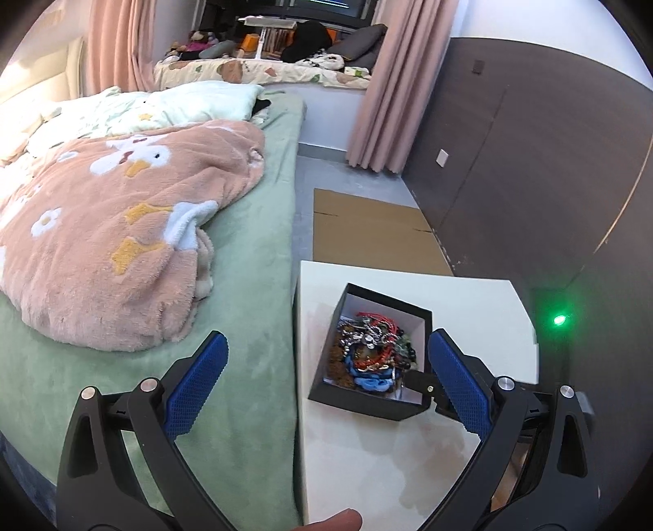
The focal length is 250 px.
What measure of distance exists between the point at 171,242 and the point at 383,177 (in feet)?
5.69

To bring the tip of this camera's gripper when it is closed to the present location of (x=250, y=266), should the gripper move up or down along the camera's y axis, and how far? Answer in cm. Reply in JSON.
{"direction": "up", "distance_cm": 2.9}

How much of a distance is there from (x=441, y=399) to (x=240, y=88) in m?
0.99

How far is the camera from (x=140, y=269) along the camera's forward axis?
209 millimetres

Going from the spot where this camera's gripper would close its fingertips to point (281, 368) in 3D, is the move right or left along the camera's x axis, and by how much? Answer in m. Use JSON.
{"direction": "left", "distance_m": 0.048}

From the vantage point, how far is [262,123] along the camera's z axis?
0.74m

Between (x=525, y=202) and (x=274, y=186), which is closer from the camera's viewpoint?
(x=274, y=186)

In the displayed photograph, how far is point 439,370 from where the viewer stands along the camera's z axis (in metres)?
0.10

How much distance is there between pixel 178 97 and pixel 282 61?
116.1 cm

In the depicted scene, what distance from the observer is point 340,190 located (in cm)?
145.8

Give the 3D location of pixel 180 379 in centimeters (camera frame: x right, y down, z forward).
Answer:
(-5.1, 4.1, 6.9)

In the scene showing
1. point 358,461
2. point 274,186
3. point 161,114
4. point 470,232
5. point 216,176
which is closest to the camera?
point 358,461

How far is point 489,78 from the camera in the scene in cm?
80.4

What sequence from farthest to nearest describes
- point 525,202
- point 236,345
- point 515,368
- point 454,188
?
point 454,188 > point 525,202 > point 515,368 > point 236,345

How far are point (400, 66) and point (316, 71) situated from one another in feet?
1.76

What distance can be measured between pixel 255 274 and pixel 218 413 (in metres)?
0.19

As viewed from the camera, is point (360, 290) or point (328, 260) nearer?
point (360, 290)

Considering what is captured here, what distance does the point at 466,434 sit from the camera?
217 millimetres

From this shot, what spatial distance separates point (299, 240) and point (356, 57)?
1.44 m

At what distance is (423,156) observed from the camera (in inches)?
59.05

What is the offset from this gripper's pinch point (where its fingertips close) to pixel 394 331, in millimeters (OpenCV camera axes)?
(72, 38, 119)

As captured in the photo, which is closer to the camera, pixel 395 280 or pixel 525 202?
pixel 395 280

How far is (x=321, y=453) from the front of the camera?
0.19 meters

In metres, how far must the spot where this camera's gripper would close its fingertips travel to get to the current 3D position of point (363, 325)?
0.14

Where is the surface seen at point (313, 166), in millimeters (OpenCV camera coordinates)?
(-88, -656, 1631)

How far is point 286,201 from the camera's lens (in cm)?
48.6

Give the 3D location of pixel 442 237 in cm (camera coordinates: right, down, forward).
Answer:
(63.1, -13.1, 126.4)
